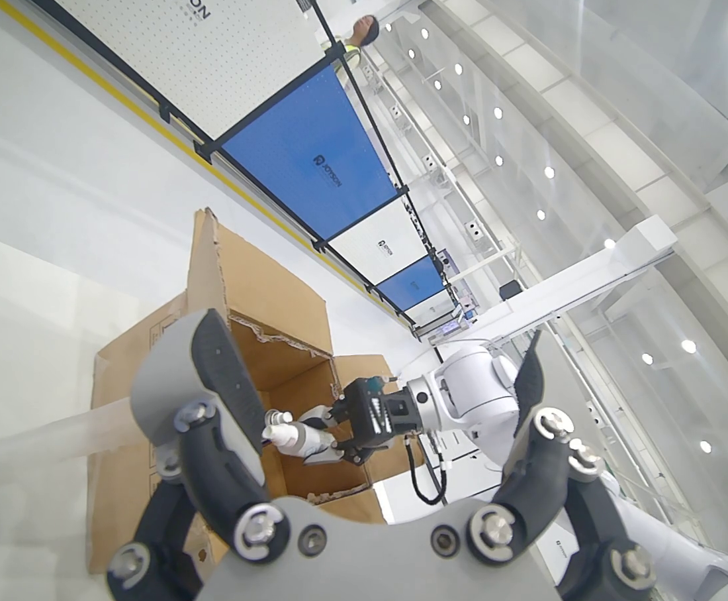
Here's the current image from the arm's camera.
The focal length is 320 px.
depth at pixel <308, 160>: 2.50 m
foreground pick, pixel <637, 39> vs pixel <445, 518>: pixel <445, 518>
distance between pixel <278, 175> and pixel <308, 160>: 0.26 m
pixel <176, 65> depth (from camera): 1.74 m
